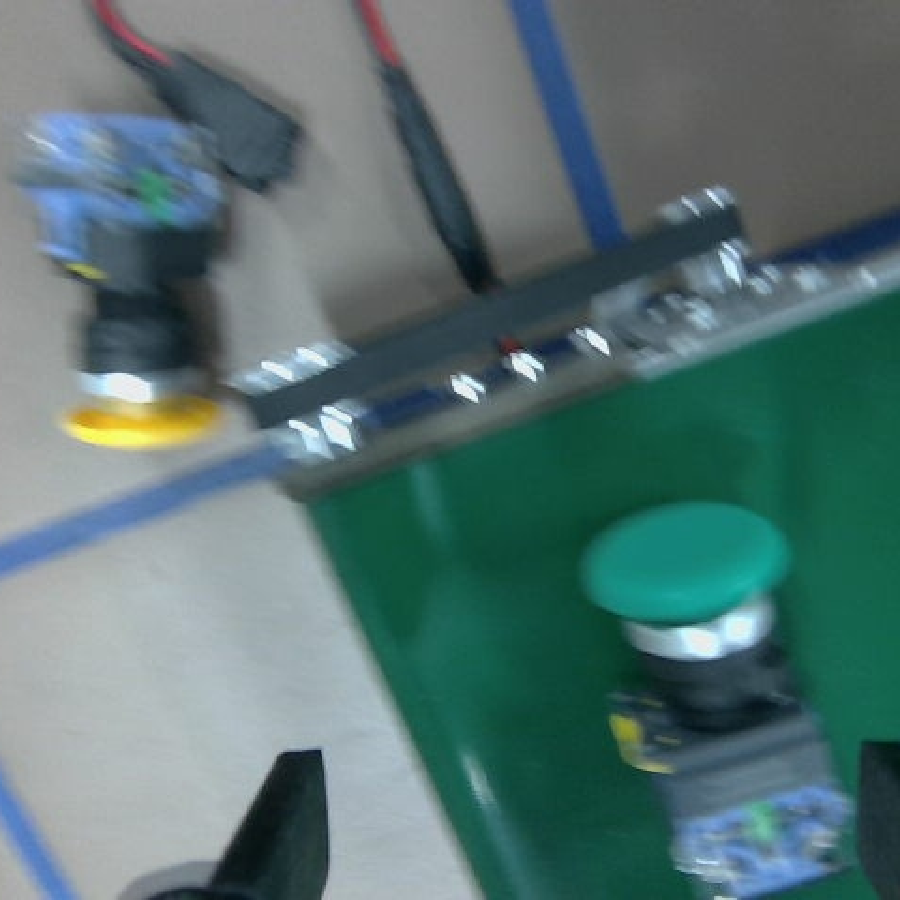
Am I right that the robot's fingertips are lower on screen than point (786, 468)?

Yes.

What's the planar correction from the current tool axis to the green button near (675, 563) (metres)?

Aligning the claw with the green button near (675, 563) in the end effector's frame takes 0.021 metres right and 0.031 metres up.

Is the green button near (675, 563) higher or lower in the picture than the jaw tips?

In the picture, the green button near (675, 563) appears higher than the jaw tips.

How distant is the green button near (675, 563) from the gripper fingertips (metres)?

From the end effector fingertips to the green button near (675, 563) it is 0.047 metres.

